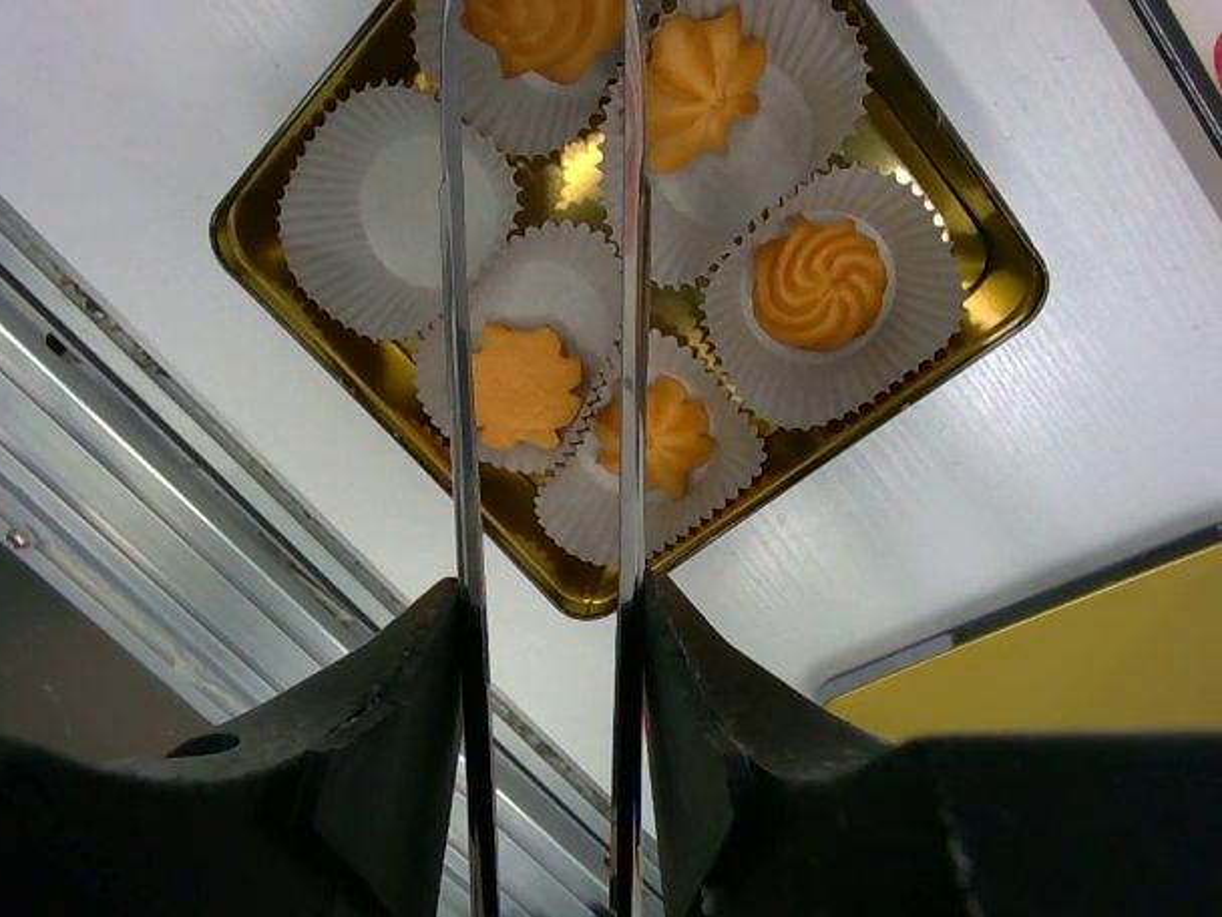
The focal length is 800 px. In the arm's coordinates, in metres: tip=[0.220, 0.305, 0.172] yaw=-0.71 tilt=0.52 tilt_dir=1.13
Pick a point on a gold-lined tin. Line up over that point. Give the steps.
Gold-lined tin: pixel (903, 139)
Spot straight below the gripper: (624, 409)
Gap right in the picture: about 0.076 m
Gap up in the picture: about 0.081 m
Picture right, in the arm's axes = (cos(yaw), sin(yaw)) = (cos(-0.71), sin(-0.71)) = (0.758, -0.652)
Picture up, in the arm's axes = (-sin(yaw), cos(yaw)) = (0.652, 0.758)
Move = gap right * picture right + gap up * picture up = 0.076 * (0.758, -0.652) + 0.081 * (0.652, 0.758) = (0.110, 0.012) m
Goal = tip + move = (0.220, 0.305) + (0.110, 0.012) = (0.330, 0.317) m
Distance to move = sqrt(0.110^2 + 0.012^2) = 0.111 m
Lined up before moving (within 0.02 m)? 0.111 >= 0.02, so no
